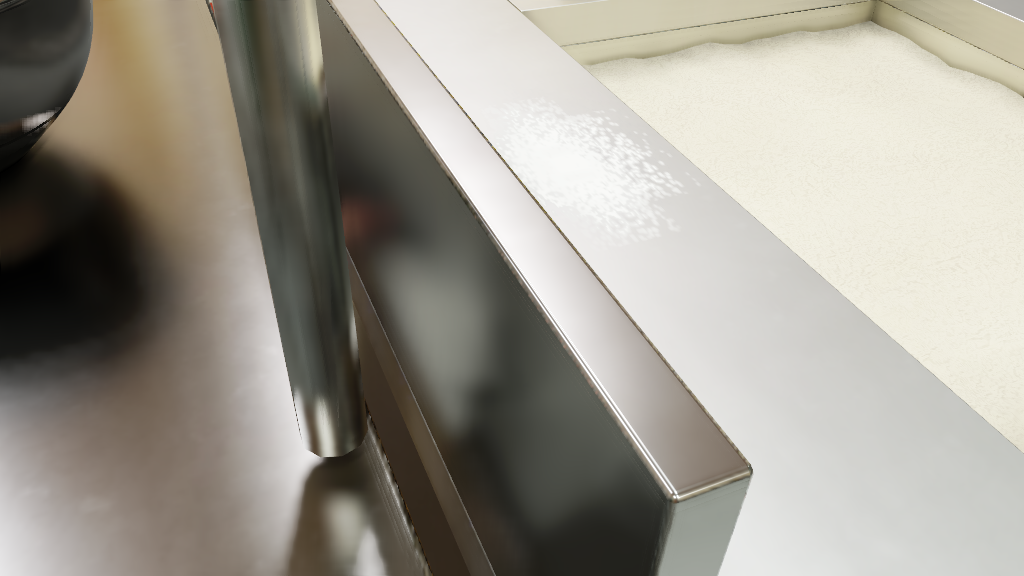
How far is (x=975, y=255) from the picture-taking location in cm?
58.5

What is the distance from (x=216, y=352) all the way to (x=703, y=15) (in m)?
0.64

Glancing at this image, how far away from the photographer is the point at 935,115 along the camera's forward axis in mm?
752

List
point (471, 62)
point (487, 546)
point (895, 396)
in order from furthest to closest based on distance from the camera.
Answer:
point (471, 62) > point (895, 396) > point (487, 546)

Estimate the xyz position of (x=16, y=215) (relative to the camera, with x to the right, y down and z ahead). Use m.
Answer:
(-0.289, -0.042, 0.474)

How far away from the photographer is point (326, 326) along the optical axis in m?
0.29

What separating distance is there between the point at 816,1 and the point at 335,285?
782 millimetres

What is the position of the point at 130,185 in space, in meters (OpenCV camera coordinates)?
(-0.235, -0.063, 0.502)

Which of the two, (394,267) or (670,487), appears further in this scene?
(394,267)

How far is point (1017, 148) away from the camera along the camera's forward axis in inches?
27.97

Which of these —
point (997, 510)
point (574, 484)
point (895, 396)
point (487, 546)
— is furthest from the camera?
point (895, 396)

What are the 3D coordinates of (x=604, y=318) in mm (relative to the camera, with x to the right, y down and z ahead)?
(22, 7, 193)

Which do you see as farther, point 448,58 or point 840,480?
point 448,58

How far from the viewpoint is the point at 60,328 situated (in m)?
0.40

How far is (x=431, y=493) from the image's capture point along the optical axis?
1138mm

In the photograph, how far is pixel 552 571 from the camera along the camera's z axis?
9.26 inches

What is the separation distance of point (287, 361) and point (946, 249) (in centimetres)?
49.8

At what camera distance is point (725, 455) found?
0.16 m

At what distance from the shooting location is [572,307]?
0.20m

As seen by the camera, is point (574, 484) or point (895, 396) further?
point (895, 396)

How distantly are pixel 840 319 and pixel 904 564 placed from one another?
0.14 metres

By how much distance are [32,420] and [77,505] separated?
0.188ft

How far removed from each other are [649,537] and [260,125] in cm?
15.5
